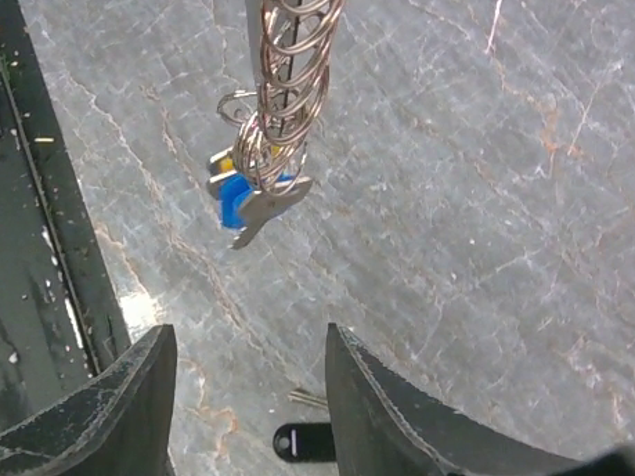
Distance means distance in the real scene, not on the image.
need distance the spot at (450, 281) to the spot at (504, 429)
approximately 9.1 centimetres

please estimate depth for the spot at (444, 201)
approximately 39.1 centimetres

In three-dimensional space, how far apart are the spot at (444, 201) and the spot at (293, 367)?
approximately 14.3 centimetres

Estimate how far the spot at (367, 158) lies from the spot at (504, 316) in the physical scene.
approximately 13.0 centimetres

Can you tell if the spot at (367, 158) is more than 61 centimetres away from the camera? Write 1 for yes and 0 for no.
0

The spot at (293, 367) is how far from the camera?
approximately 34.8 centimetres

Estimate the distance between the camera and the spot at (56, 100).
approximately 38.6 centimetres

